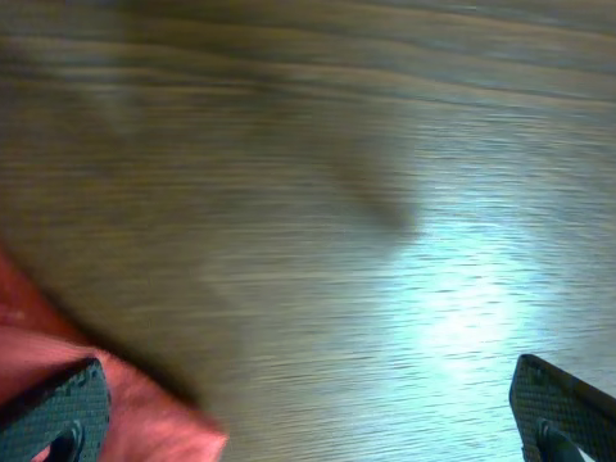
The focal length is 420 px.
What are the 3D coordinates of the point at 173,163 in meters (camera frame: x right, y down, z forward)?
(-0.030, -0.015, 0.093)

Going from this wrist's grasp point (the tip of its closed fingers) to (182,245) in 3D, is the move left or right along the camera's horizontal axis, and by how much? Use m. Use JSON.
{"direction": "left", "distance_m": 0.031}

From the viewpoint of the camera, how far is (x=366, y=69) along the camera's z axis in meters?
0.09

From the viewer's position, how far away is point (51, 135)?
0.284 feet

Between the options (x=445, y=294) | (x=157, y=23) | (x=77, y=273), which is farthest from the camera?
(x=445, y=294)

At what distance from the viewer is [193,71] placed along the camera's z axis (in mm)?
85

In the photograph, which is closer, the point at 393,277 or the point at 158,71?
the point at 158,71

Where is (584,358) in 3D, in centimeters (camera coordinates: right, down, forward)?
(10.1, 4.7, 15.0)

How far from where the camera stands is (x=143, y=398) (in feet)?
0.40

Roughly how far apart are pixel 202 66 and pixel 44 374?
92 millimetres

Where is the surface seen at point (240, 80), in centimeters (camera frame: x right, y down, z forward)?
(-1.4, -3.2, 8.7)

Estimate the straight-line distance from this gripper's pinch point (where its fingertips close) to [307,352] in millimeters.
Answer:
31

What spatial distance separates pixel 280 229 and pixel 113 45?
53mm

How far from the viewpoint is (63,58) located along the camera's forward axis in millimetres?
80

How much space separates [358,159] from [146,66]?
5.0 cm

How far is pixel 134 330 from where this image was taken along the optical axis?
11.2cm

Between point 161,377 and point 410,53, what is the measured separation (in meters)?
0.11

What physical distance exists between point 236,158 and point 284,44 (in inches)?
1.04

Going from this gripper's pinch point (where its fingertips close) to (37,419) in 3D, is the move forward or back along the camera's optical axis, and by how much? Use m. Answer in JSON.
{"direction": "back", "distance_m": 0.023}

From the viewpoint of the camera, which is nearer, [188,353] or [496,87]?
[496,87]

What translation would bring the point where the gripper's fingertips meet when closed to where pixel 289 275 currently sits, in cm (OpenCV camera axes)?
(-0.5, -2.2, 1.7)

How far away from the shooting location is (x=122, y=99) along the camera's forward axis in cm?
8.5

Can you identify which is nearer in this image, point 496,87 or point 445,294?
point 496,87

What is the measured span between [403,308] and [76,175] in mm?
93

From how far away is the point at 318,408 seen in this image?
13.9 cm

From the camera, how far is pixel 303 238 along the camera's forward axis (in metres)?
0.11

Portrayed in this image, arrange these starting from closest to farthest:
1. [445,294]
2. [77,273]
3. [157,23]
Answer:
[157,23]
[77,273]
[445,294]
